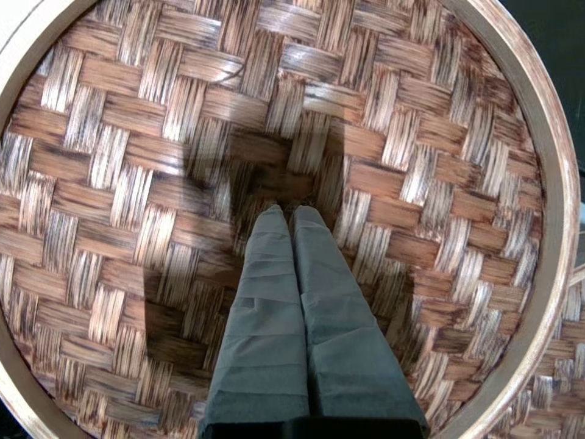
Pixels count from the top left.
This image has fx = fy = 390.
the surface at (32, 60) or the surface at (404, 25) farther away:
The surface at (404, 25)
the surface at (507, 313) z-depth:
197 millimeters
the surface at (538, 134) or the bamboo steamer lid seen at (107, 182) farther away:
The surface at (538, 134)
